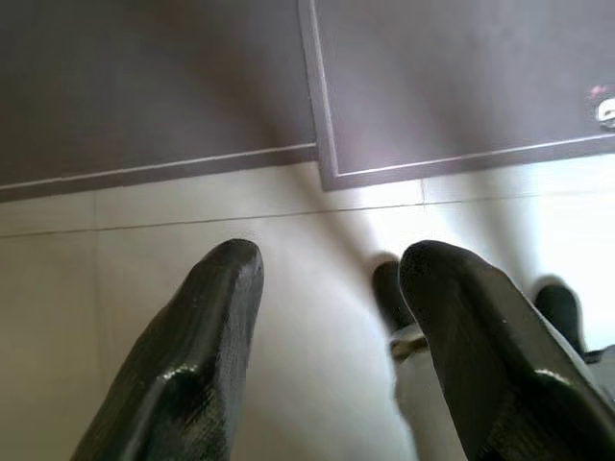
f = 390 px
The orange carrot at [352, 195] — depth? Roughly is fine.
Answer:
No orange carrot in view, so I can't say.
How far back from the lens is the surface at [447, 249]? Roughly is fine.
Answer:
88 millimetres
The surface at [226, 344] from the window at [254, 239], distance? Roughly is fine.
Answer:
This image doesn't seem to have a window in it.
